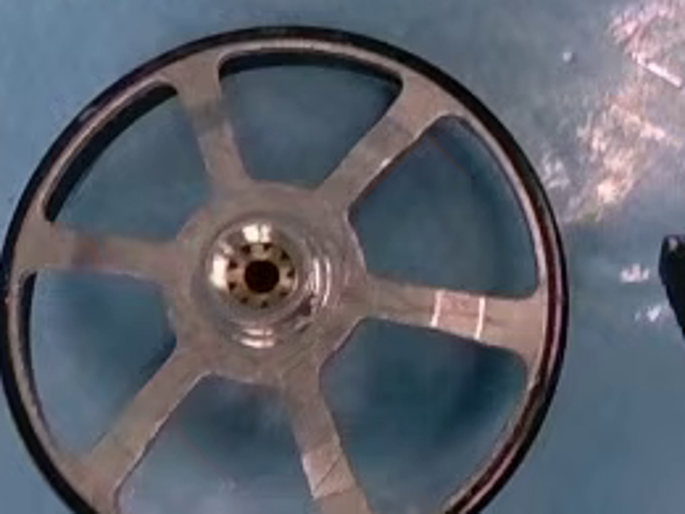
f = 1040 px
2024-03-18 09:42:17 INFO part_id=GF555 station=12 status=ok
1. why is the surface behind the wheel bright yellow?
it's not yellow, it's blue.
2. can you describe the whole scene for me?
a grey metal spoked wheel with a black outer rim fills most of the view, and its shiny hub has a dark hole in the middle. the background is a blue surface with bright, pinkish glare in the upper right. part of a dark object shows at the right edge.
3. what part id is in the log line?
GF555
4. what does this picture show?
a metal wheel with six spokes and a dark rim sits over a blue surface, with a dark object poking in at the right edge.
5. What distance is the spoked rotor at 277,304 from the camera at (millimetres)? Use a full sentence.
Along the camera's viewing axis, the spoked rotor at 277,304 is 157 mm out.
